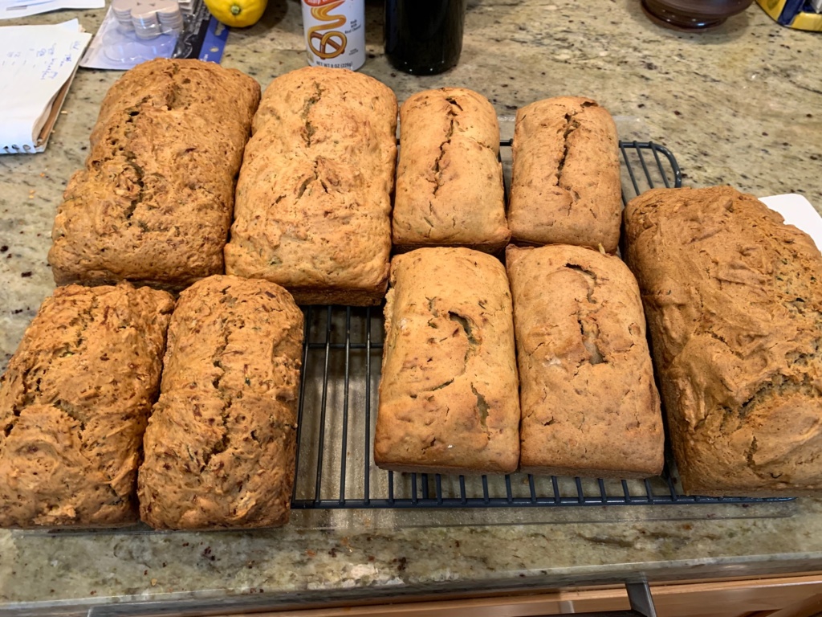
the depth at the black wire cooling rack? Give it in millimeters.

about 490 mm

